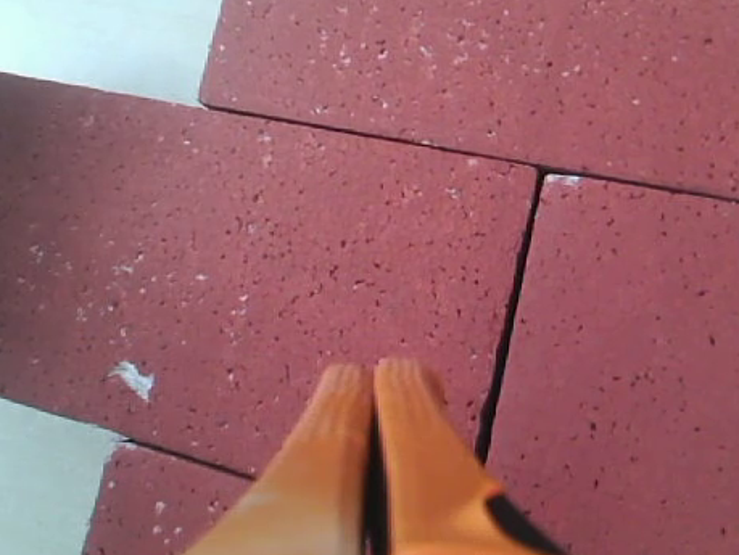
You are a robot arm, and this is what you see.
[request] I want to know how far pixel 332,261 is from the camera. In millimeters, please. Format: JSON
[reply] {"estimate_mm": 270}
[request] Which is at less depth: pixel 177,201 or pixel 649,185? Format: JSON
[reply] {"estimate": "pixel 649,185"}
[request] How much distance separates the camera from pixel 530,176, in millimeters? Format: JSON
[reply] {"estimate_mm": 254}
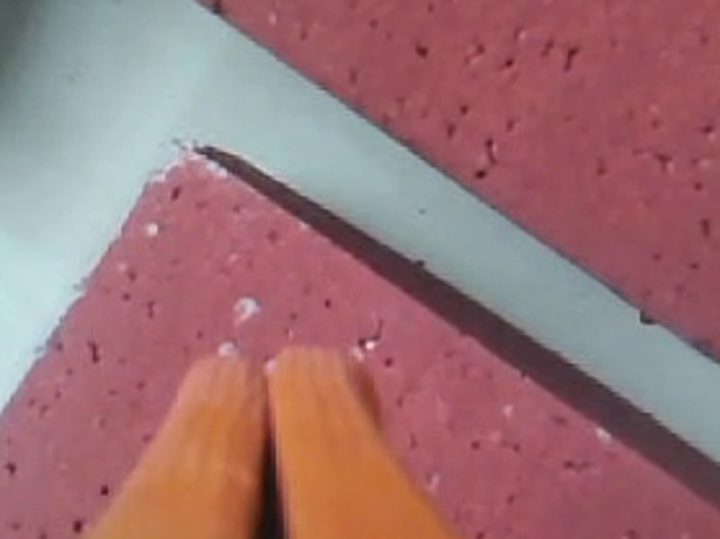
[request] I want to know how far pixel 91,444 is from the camera. In millimeters, please. Format: JSON
[reply] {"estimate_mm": 203}
[request] Which is at less depth: pixel 192,230 or pixel 40,215? Format: JSON
[reply] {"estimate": "pixel 192,230"}
[request] How much distance separates the camera from pixel 189,186, in millimeters? Format: JSON
[reply] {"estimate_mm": 197}
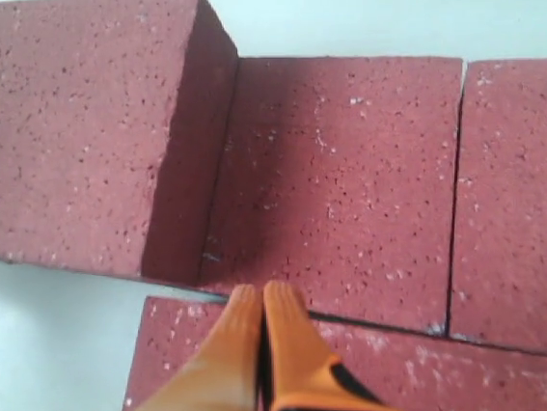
[request] I want to know how far pixel 291,224 is from the camera. In millimeters, please. Format: JSON
[reply] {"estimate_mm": 213}
[request] Which is at less depth: pixel 461,28 or pixel 34,12? Format: JSON
[reply] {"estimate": "pixel 34,12"}
[request] How much distance separates the camera from pixel 373,126, in millimeters? Format: JSON
[reply] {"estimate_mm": 214}
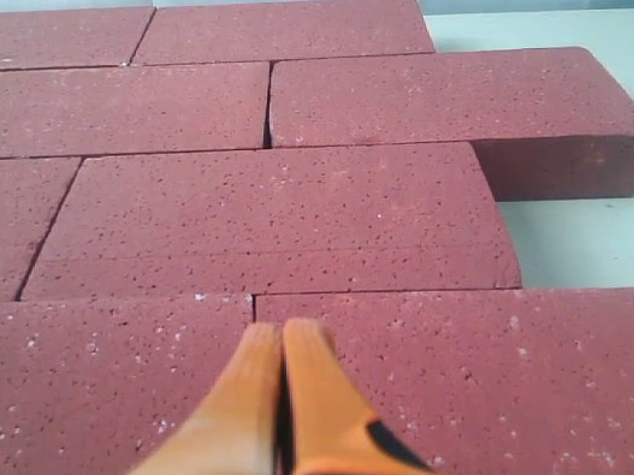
[request] I want to know how far pixel 434,238 is from the camera. In millimeters, please. Format: JSON
[reply] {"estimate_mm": 302}
[request] Which is at less depth: pixel 344,272 or pixel 54,149? Format: JSON
[reply] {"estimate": "pixel 344,272"}
[request] How much distance separates the camera from pixel 365,150, in millimeters? Format: JSON
[reply] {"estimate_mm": 359}
